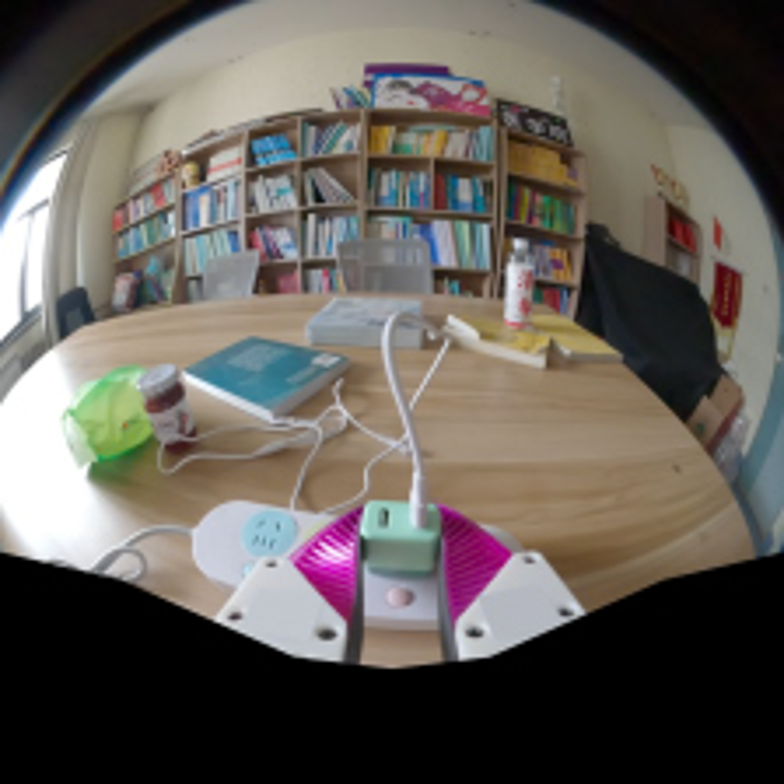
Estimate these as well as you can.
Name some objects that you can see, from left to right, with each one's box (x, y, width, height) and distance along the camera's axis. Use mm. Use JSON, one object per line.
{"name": "glass jar", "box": [136, 364, 60, 88], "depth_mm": 250}
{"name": "wooden bookshelf", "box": [172, 108, 416, 210], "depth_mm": 1566}
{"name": "teal book", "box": [182, 336, 168, 84], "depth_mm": 403}
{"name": "gray chair", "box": [203, 252, 56, 49], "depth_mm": 1663}
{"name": "gray chair", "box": [336, 238, 98, 56], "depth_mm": 1343}
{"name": "open yellow book", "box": [444, 315, 179, 53], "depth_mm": 561}
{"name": "wooden bookshelf", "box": [494, 126, 94, 192], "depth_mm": 1400}
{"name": "plastic drink bottle", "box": [504, 238, 32, 91], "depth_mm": 567}

